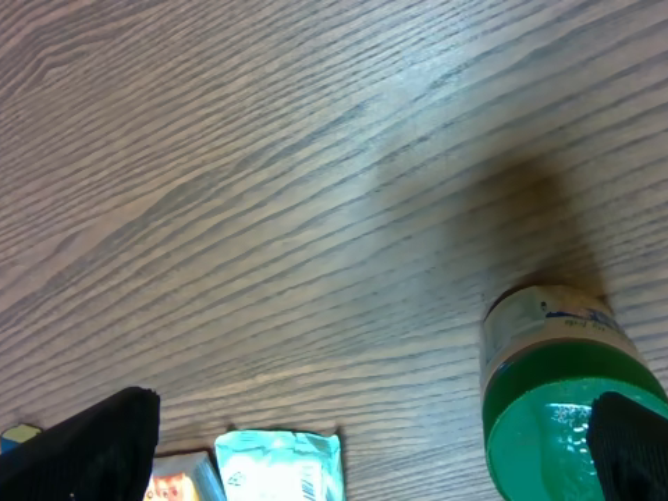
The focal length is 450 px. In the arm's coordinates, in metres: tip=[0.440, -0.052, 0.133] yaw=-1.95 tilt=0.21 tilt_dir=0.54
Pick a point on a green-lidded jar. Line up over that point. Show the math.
Green-lidded jar: pixel (561, 355)
Spot straight below the gripper: (424, 238)
Offset right in the image ≈ 0.051 m
Offset up in the image ≈ -0.014 m
Image right, in the arm's axes = (cos(yaw), sin(yaw)) = (cos(-1.95), sin(-1.95)) = (-0.370, -0.929)
Image up, in the arm's axes = (-sin(yaw), cos(yaw)) = (0.929, -0.370)
Move = offset right × image right + offset up × image up = 0.051 × (-0.370, -0.929) + (-0.014) × (0.929, -0.370) = (-0.032, -0.042) m
Target = tip + move = (0.440, -0.052) + (-0.032, -0.042) = (0.408, -0.094) m
Length of the move = √((-0.032)² + (-0.042)²) = 0.053 m
Lined up already (within 0.02 m)? 0.053 ≥ 0.02, so no
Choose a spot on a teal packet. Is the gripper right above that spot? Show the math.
Teal packet: pixel (279, 465)
Spot straight below the gripper: (424, 238)
Offset right in the image ≈ -0.079 m
Offset up in the image ≈ -0.139 m
Image right, in the arm's axes = (cos(yaw), sin(yaw)) = (cos(-1.95), sin(-1.95)) = (-0.370, -0.929)
Image up, in the arm's axes = (-sin(yaw), cos(yaw)) = (0.929, -0.370)
Move = offset right × image right + offset up × image up = -0.079 × (-0.370, -0.929) + (-0.139) × (0.929, -0.370) = (-0.100, 0.125) m
Target = tip + move = (0.440, -0.052) + (-0.100, 0.125) = (0.340, 0.073) m
Length of the move = √((-0.100)² + 0.125²) = 0.160 m
Lined up (within 0.02 m)? 0.160 ≥ 0.02, so no
